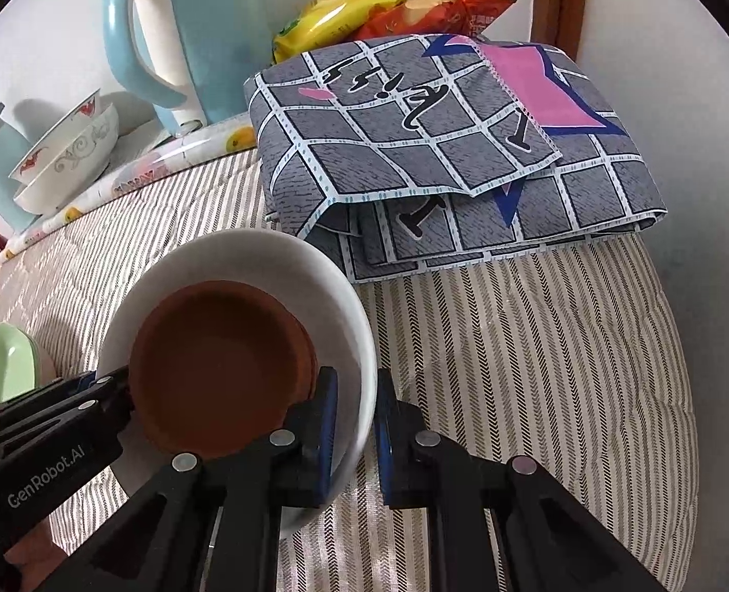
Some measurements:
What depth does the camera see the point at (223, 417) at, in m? 0.105 metres.
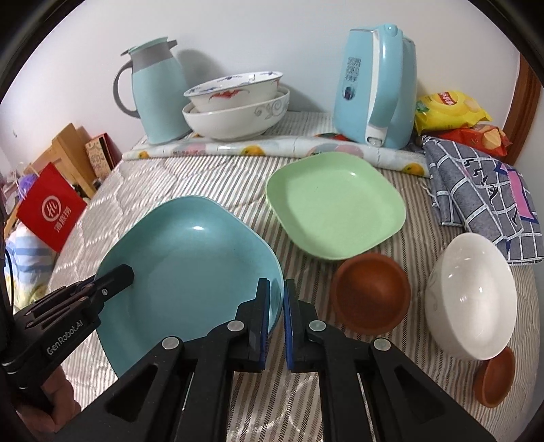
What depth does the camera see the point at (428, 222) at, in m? 0.217 metres.
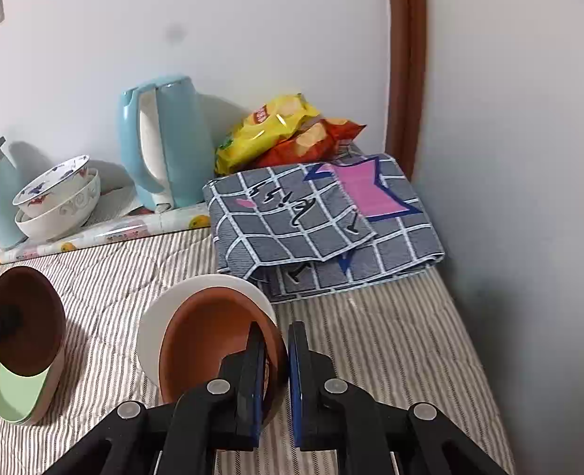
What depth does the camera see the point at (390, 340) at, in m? 0.266 metres.
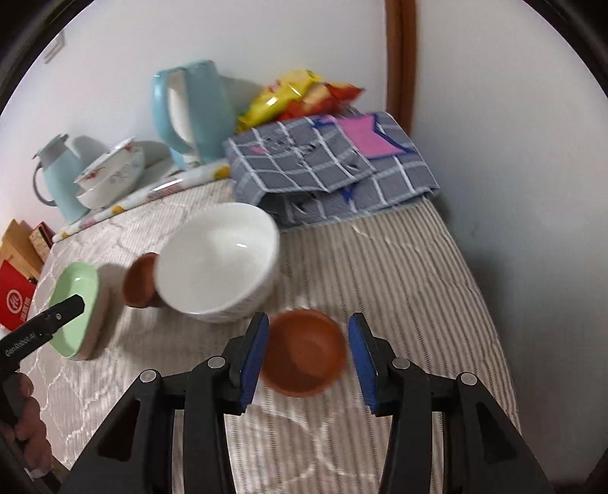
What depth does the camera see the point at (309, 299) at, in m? 0.223 metres.
